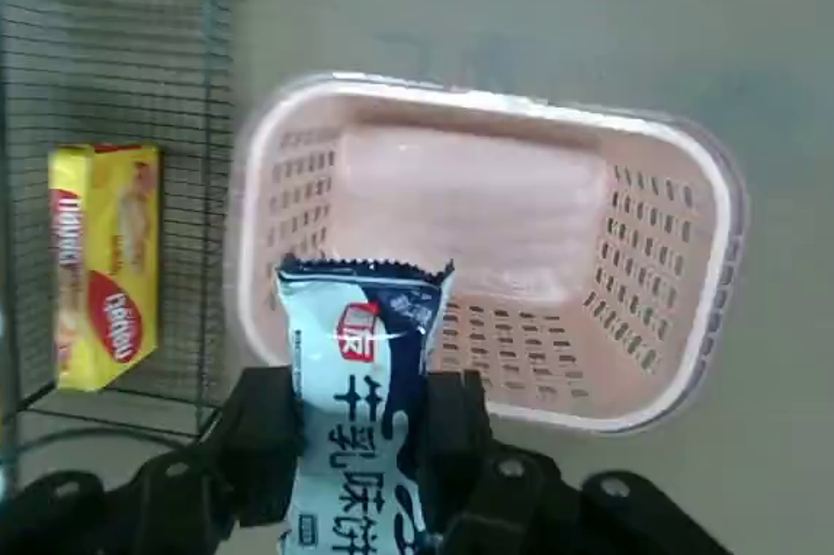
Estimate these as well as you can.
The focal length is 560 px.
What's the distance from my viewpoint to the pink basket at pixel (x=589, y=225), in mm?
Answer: 491 mm
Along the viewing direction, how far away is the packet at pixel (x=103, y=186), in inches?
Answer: 17.4 in
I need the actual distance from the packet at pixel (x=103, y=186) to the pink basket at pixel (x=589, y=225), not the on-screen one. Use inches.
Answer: 15.9 in
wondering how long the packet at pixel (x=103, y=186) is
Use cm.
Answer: 20.1 cm
